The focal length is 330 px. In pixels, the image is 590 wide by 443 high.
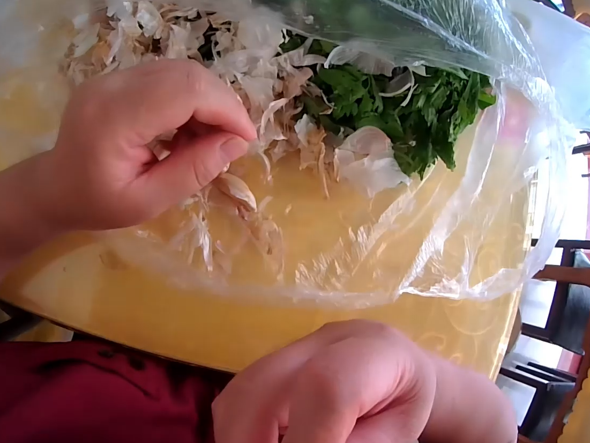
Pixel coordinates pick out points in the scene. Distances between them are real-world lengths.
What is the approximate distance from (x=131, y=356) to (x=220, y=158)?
155mm

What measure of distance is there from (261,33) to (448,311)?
27.8cm

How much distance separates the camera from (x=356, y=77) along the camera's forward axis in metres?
0.216

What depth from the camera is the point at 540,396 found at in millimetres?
799

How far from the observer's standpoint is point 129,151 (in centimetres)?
11.9

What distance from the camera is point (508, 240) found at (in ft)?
0.989

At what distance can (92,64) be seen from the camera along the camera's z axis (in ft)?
0.572

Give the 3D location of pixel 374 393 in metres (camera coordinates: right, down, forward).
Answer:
(0.024, 0.050, 0.085)

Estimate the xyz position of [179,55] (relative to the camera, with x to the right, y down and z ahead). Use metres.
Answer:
(-0.074, -0.112, 0.189)

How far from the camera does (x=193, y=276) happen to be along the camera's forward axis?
0.709 feet

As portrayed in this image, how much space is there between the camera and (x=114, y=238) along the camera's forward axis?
20.6cm

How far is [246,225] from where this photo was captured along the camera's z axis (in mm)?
228

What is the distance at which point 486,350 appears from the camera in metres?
0.293

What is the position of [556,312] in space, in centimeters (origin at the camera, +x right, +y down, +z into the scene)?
(89.5, 27.8, 82.2)

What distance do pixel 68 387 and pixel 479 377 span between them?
268mm
